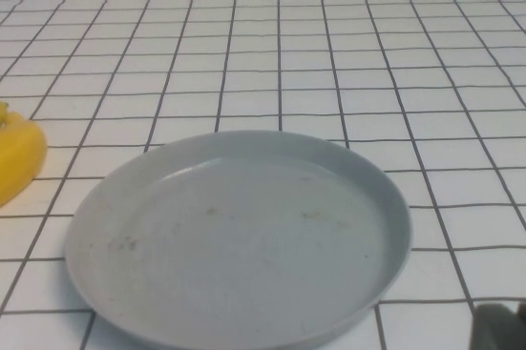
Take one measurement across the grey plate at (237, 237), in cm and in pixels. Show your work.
Actual size ≈ 18.7 cm
Edge pixels: (64, 247), (410, 247)
Apparent size = 410 - 64 = 346 px
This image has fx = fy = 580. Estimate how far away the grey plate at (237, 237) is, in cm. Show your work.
Depth = focal length × actual size / apparent size = 580 × 18.7 / 346 = 31.3 cm
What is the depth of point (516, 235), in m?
0.350
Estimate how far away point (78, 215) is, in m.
0.333
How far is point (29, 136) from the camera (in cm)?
38.3
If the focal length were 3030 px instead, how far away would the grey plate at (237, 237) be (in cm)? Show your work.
Depth = focal length × actual size / apparent size = 3030 × 18.7 / 346 = 163.8 cm
